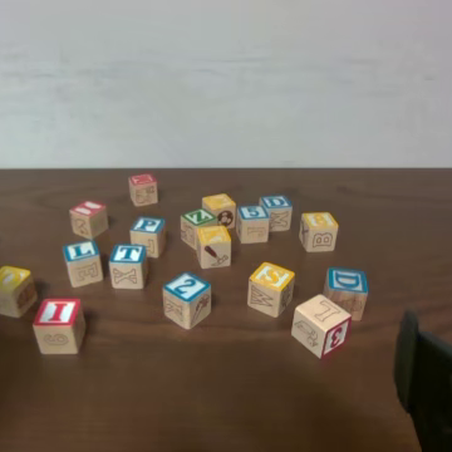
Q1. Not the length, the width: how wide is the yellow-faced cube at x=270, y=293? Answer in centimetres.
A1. 4.0 centimetres

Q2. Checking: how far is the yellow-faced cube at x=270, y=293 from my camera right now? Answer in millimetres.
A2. 338 millimetres

